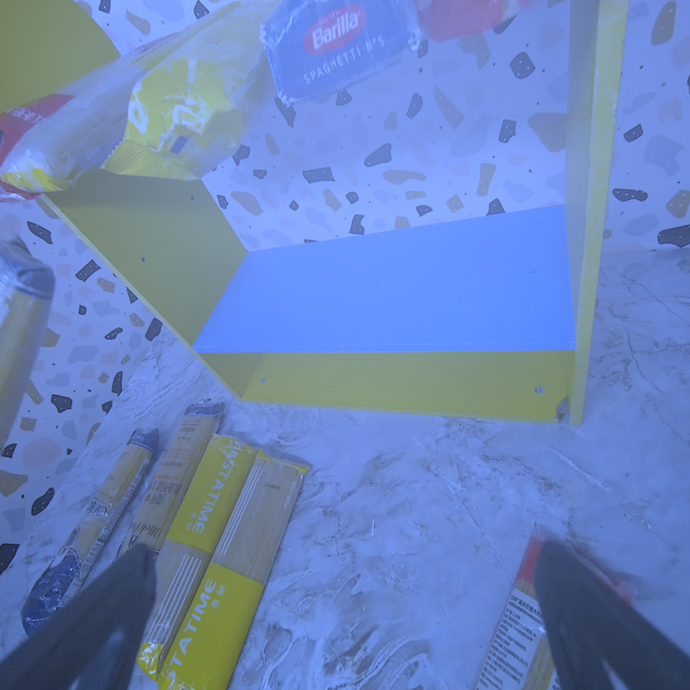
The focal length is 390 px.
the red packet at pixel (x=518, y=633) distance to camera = 33.4 cm
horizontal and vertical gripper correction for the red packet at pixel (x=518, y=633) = right: 15.2 cm / down: 27.3 cm
